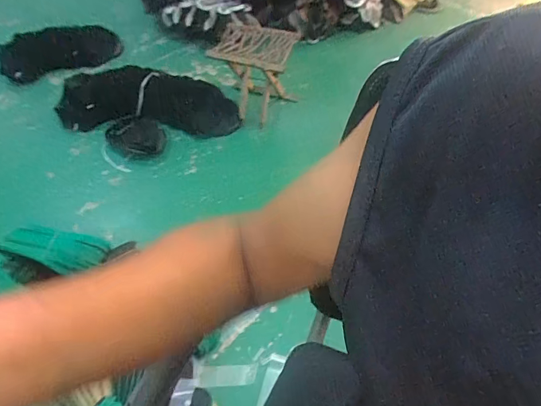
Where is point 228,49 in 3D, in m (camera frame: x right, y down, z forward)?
(-0.142, -0.521, 1.371)

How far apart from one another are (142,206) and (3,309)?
1162 millimetres

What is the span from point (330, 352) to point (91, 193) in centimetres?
99.7

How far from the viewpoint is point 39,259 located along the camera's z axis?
1.053 m

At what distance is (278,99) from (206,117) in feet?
0.996

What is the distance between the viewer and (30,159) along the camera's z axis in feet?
4.394

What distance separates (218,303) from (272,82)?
1.335 meters

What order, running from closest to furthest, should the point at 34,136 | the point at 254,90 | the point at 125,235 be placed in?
the point at 125,235 → the point at 34,136 → the point at 254,90

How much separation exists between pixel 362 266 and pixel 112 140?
1.363 meters

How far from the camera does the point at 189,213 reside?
1343 millimetres

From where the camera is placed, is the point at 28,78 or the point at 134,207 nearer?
the point at 134,207

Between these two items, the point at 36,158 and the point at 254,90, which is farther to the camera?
the point at 254,90

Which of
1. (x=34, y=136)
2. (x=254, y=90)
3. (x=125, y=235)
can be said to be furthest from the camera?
(x=254, y=90)

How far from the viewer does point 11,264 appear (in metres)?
1.051

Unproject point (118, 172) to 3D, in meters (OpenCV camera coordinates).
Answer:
(-0.504, -0.100, 1.359)

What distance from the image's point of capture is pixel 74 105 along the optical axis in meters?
1.396

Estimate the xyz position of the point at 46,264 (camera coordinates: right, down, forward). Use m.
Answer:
(-0.581, 0.158, 1.065)

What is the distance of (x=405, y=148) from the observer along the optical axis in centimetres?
20.5

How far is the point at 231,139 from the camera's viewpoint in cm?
147.2

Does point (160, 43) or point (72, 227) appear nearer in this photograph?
point (72, 227)

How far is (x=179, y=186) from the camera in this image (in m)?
1.370

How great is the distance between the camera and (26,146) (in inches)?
53.88

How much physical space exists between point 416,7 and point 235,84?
1.228 metres
